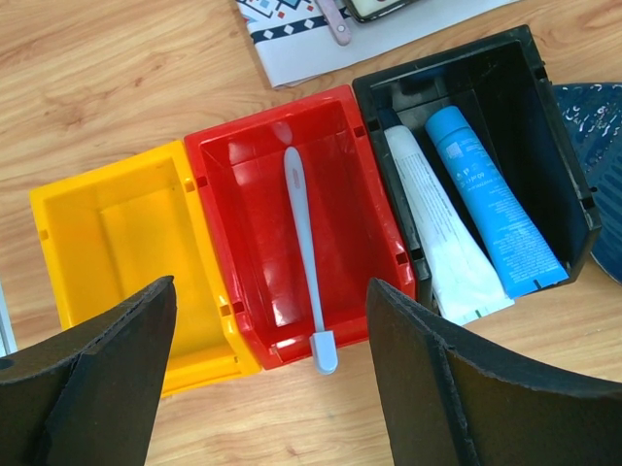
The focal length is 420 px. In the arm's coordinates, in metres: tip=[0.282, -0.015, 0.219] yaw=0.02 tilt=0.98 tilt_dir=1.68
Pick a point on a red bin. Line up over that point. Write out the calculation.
Red bin: at (253, 194)
Spot straight below the gripper: (303, 278)
Error right in the image ≈ -0.043 m
Error up in the image ≈ 0.071 m
Image right, in the arm's axes = (cos(yaw), sin(yaw)) = (cos(0.02), sin(0.02)) = (1.000, 0.020)
Image up, in the arm's axes = (-sin(yaw), cos(yaw)) = (-0.020, 1.000)
Move = error right × image right + error up × image up = -0.043 × (1.000, 0.020) + 0.071 × (-0.020, 1.000) = (-0.044, 0.070) m
Goal = tip + move = (0.282, -0.015) + (-0.044, 0.070) = (0.238, 0.055) m
Distance to move = √((-0.044)² + 0.070²) = 0.083 m
Lined up before moving (within 0.02 m)? 0.083 ≥ 0.02, so no
